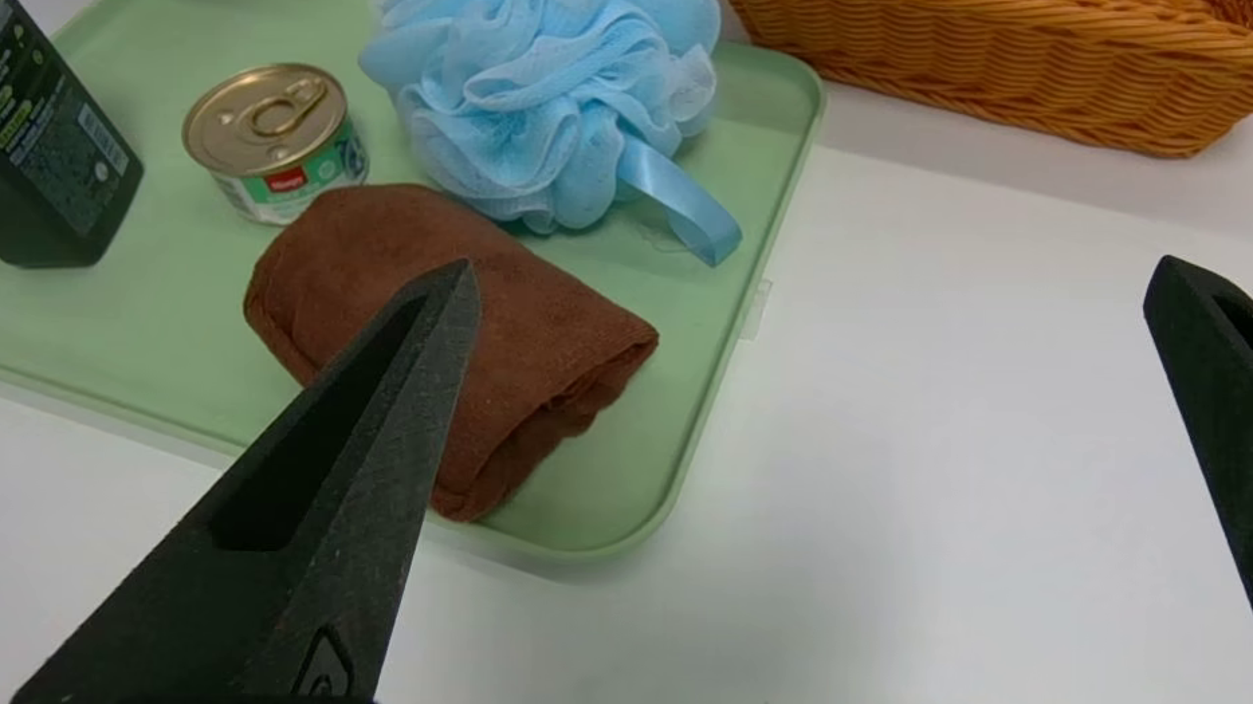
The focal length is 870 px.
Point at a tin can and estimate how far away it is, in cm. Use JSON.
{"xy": [271, 134], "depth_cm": 35.3}
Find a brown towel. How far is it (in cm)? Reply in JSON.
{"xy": [562, 342], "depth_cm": 27.8}
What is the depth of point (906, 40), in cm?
37.7
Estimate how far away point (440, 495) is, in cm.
26.6
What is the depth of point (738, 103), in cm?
41.4
